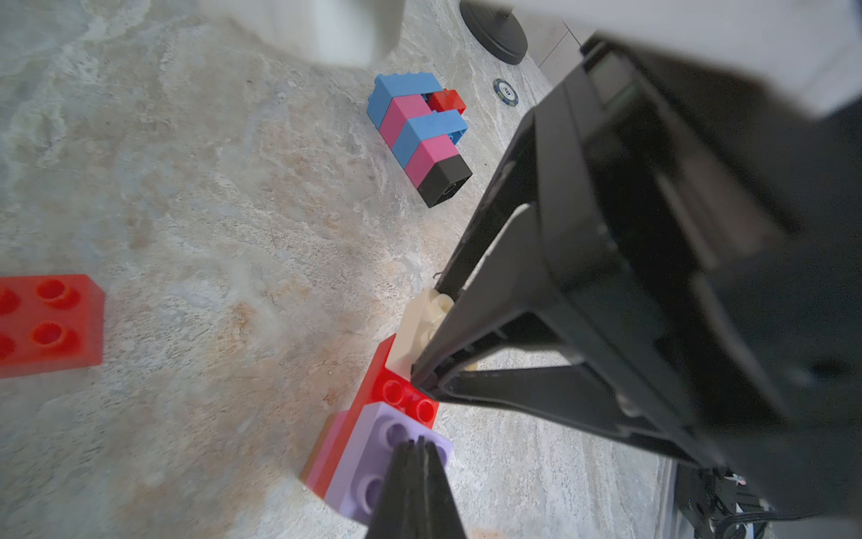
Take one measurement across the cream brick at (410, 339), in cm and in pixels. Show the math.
Actual size ≈ 3.6 cm
Endpoints: (392, 371), (437, 292)
Size in the image = √((437 − 392)² + (371 − 292)²) = 91 px
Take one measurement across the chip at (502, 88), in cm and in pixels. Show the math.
Actual size ≈ 4.3 cm
Endpoints: (494, 80), (516, 104)
Size in the image = √((516 − 494)² + (104 − 80)²) = 33 px
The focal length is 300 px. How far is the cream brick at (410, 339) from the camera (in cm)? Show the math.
Depth = focal length × actual size / size in the image = 300 × 3.6 / 91 = 11.9 cm
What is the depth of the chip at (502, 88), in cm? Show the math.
Depth = focal length × actual size / size in the image = 300 × 4.3 / 33 = 39.1 cm
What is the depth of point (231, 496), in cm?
14.0
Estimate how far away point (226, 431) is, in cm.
14.7
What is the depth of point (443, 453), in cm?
10.6
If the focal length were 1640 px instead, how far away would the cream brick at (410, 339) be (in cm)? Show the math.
Depth = focal length × actual size / size in the image = 1640 × 3.6 / 91 = 64.9 cm
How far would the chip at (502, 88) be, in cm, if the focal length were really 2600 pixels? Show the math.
Depth = focal length × actual size / size in the image = 2600 × 4.3 / 33 = 338.8 cm
